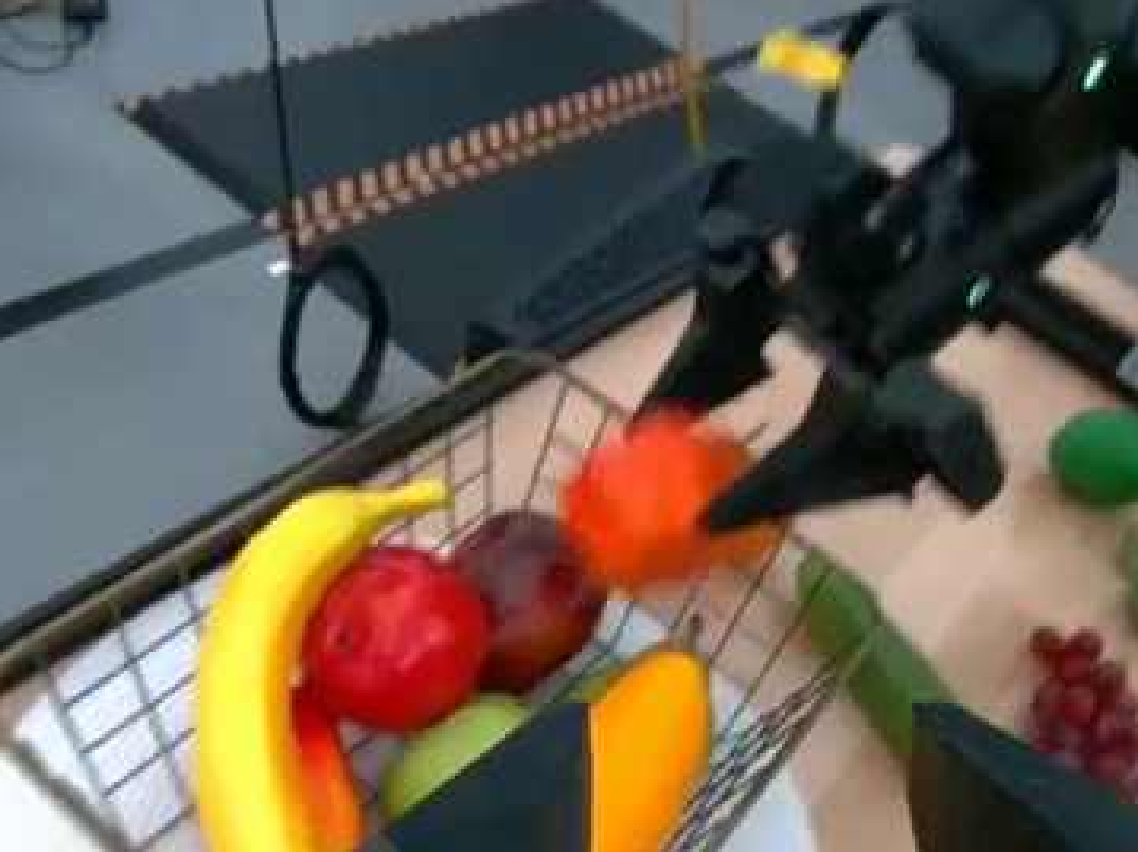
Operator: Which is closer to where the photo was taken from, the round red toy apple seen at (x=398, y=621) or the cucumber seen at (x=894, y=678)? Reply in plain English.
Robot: From the camera's viewpoint, the closer of the round red toy apple seen at (x=398, y=621) and the cucumber seen at (x=894, y=678) is the round red toy apple.
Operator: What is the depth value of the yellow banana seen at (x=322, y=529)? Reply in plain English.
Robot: The estimated depth of the yellow banana seen at (x=322, y=529) from the camera is 15.3 in.
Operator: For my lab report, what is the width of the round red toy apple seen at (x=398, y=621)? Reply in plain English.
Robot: The true width of the round red toy apple seen at (x=398, y=621) is 2.7 in.
